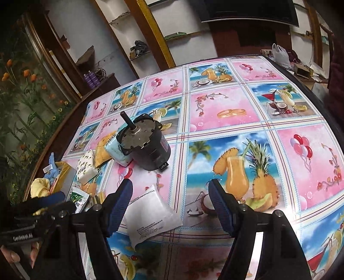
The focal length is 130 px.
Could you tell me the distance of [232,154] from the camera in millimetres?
167

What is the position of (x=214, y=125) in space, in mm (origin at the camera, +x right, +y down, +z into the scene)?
(74, -34, 212)

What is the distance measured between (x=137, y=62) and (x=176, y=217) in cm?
154.0

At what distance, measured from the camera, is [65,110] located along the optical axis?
0.984 meters

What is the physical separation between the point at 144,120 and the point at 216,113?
13.2cm

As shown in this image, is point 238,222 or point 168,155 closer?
point 238,222

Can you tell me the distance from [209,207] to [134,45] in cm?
158.0

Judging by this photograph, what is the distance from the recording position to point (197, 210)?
0.140m

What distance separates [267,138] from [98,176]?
0.312 metres

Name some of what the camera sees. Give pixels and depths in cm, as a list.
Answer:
- white pouch [150,212]: 15.0 cm
- patterned tablecloth [246,112]: 20.3 cm
- black motor [144,144]: 16.1 cm

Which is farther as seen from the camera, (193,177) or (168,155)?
(168,155)

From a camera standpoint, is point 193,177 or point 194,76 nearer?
point 193,177

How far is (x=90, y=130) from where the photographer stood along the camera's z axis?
16.02 inches

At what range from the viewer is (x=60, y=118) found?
92.4 cm

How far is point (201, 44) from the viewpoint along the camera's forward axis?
1.084m

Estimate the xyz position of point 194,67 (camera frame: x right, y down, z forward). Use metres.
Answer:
(0.079, -0.255, 0.372)

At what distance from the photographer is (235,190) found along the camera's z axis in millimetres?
136

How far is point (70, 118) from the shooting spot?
1000mm
